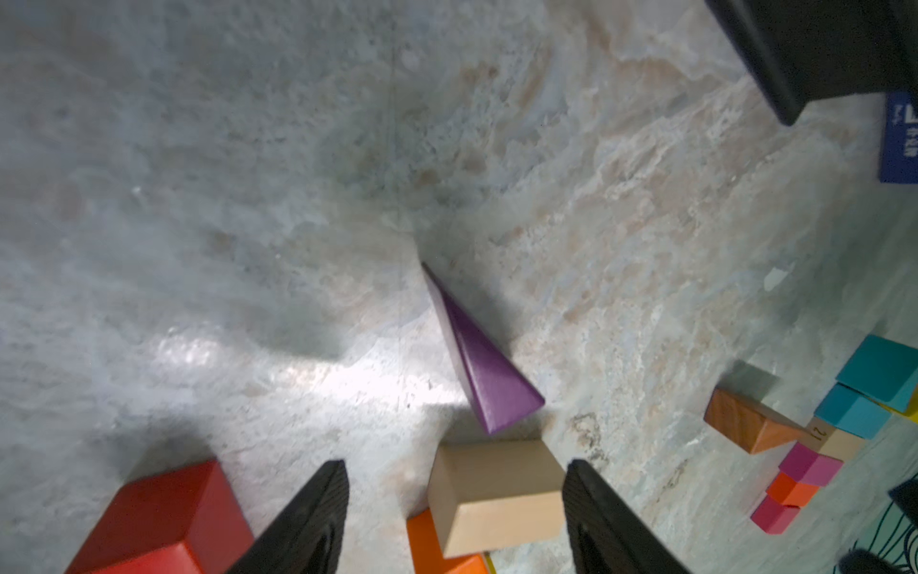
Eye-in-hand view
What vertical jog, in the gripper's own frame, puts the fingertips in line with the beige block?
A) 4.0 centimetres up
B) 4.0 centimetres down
B
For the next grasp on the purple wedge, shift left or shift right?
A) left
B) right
B
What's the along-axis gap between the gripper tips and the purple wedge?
2.1 centimetres
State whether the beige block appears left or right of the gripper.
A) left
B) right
B
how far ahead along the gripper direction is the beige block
1.9 centimetres
